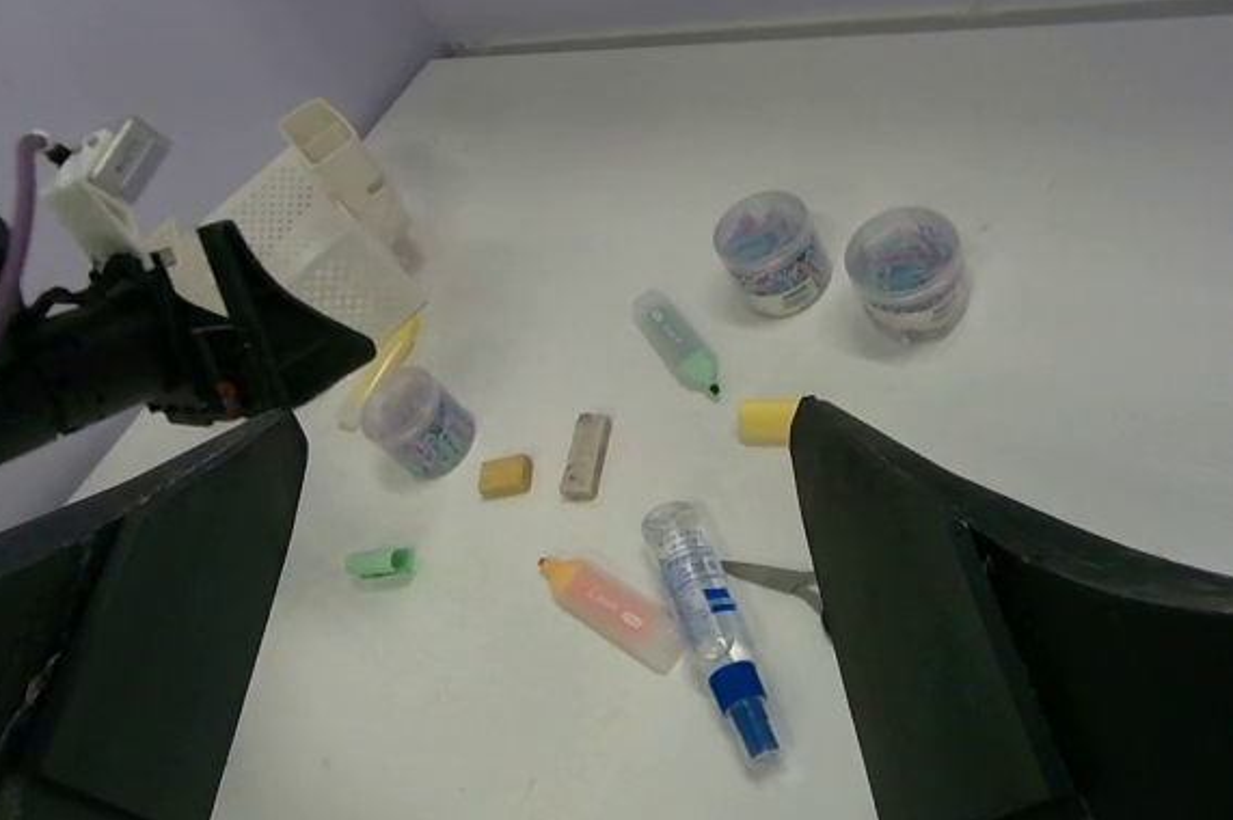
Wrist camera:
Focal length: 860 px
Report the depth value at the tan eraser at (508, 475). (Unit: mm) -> Roughly 540 millimeters.
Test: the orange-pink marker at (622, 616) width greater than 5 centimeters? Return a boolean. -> false
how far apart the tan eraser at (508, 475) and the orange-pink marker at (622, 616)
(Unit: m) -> It's about 0.129 meters.
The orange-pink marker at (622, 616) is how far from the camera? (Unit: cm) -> I'd estimate 44.5 centimeters.
